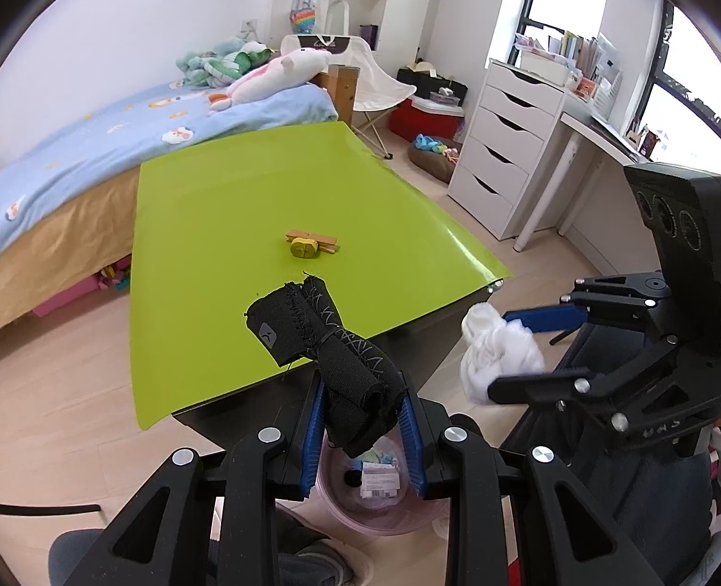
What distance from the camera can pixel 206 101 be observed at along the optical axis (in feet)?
2.523

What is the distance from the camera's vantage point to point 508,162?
0.923 metres

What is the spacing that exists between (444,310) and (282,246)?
200mm

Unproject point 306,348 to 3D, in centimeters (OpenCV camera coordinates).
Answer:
(-2.1, 2.2, 11.2)

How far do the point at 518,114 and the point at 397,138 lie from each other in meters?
1.042

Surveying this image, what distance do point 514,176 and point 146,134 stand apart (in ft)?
3.894

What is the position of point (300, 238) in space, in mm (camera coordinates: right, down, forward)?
(-67, -61, 315)

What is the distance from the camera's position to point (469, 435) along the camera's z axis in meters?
0.072

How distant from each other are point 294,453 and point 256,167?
0.500 m

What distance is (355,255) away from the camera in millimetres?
337

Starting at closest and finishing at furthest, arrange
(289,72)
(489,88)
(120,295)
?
1. (289,72)
2. (120,295)
3. (489,88)

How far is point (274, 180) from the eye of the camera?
0.434 metres

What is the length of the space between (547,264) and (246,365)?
1.246 metres

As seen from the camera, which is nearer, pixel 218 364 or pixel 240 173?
pixel 218 364

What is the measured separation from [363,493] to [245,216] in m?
0.506

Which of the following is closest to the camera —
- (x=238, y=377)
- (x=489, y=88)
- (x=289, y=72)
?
(x=238, y=377)

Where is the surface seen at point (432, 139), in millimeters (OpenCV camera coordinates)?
(406, -877, 1449)

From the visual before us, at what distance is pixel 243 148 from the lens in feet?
1.657

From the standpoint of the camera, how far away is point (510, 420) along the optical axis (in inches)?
24.10

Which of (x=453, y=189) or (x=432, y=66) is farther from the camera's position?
(x=432, y=66)

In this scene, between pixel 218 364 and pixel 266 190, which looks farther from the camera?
pixel 266 190

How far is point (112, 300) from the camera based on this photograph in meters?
0.669

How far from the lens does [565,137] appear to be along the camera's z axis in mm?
732
